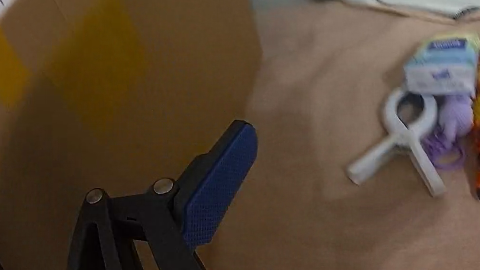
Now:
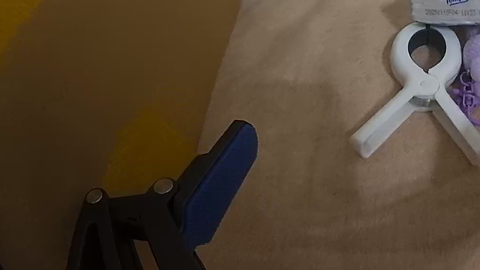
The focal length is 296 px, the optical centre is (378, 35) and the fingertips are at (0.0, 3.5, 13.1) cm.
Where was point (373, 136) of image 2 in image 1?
[362, 169]
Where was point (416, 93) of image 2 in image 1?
[397, 141]
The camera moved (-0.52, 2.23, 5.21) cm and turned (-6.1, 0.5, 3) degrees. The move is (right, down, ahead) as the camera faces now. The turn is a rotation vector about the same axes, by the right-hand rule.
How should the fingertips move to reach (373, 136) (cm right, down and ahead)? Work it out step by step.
Match in image 1: (362, 169)
Lens distortion: too large to triangulate
Depth ≈ 13.3 cm
Right of the camera ≈ -0.3 cm
Down from the camera ≈ 4.8 cm
From the fingertips = (right, down, depth) - fingertips = (-0.3, 4.8, 13.3) - (0.0, 3.5, 13.1) = (-0.3, 1.3, 0.2) cm
Would the fingertips close on that exact spot? maybe
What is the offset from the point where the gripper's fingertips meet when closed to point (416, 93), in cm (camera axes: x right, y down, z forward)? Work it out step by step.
Match in image 1: (397, 141)
Lens distortion: small
Without the rotation = (397, 141) rotated by (6.1, -0.5, -3) degrees = (398, 106)
Disparity in x = 398 - 416 = -18 px
Pixels from centre = 398 - 378 = 20 px
Depth = (focal length · move right - pixels from centre · move ahead) / disparity = (296 · (-0.52) - 20 · 5.21) / (-18) = (-153.92 - 104.2) / (-18) = -258.12 / (-18) = 14.3 cm
Right of the camera = (x - centre x) · depth / focal length = (416 - 378) · 14.3 / 296 = 1.8 cm
Down from the camera = (y - centre y) · depth / focal length = (93 - 35) · 14.3 / 296 = 2.8 cm
From the fingertips = (right, down, depth) - fingertips = (1.8, 2.8, 14.3) - (0.0, 3.5, 13.1) = (1.8, -0.7, 1.2) cm
Would the fingertips close on that exact spot? maybe
